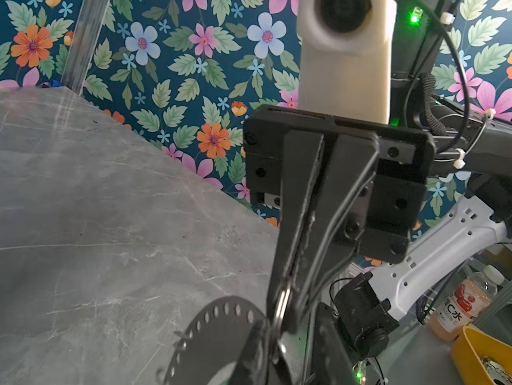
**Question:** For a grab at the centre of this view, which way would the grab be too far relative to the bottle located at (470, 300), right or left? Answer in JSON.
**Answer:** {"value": "left"}

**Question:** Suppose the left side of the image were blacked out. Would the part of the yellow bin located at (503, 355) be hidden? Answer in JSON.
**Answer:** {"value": "no"}

